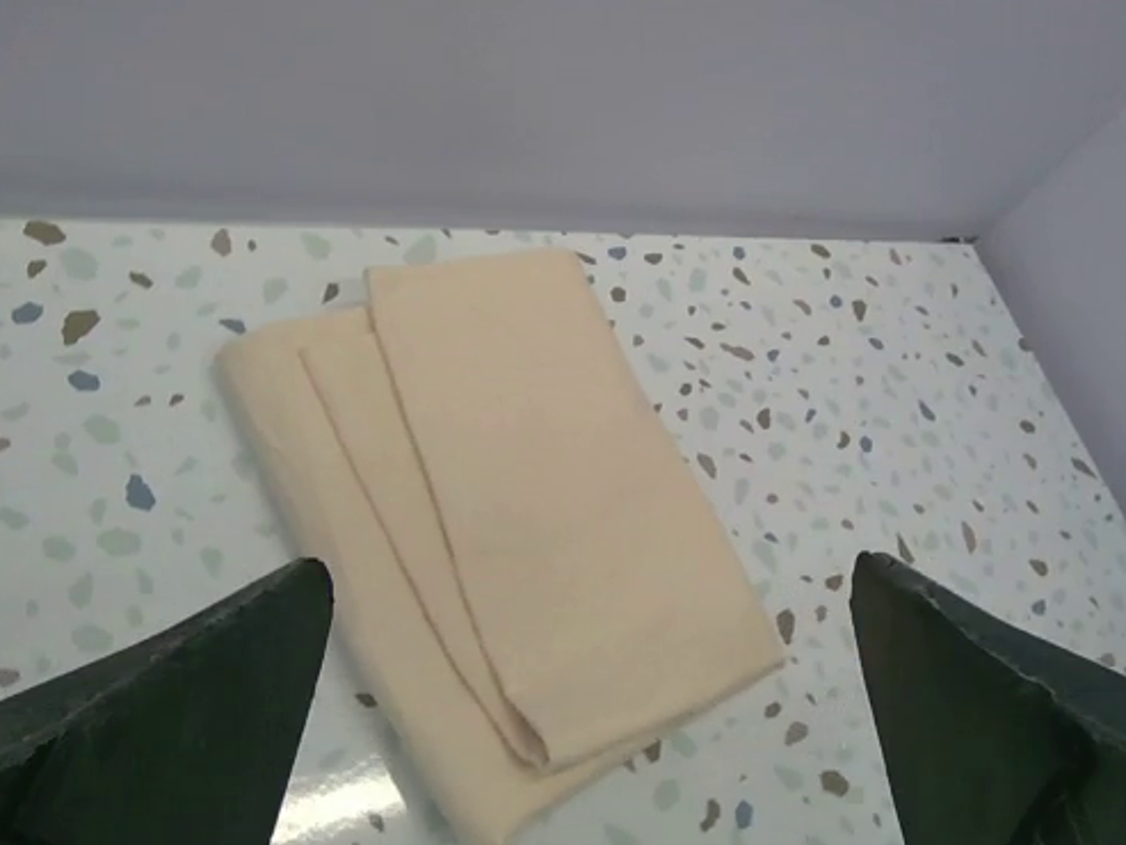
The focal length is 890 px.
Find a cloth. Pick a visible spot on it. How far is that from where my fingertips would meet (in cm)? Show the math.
Where the fingertips would meet: pixel (591, 565), depth: about 14.8 cm
Cloth: pixel (547, 604), depth: about 49.8 cm
Forward = object depth - fingertip depth = 49.8 - 14.8 = 35.0 cm
Right of the fingertips: about -4.4 cm
Down from the fingertips: about 7.9 cm
Distance = sqrt(forward^2 + right^2 + down^2) = sqrt(35.0^2 + (-4.4)^2 + 7.9^2) = 36.1 cm
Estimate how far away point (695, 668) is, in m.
0.519
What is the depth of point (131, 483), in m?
0.463
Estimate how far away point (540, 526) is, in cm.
51.8
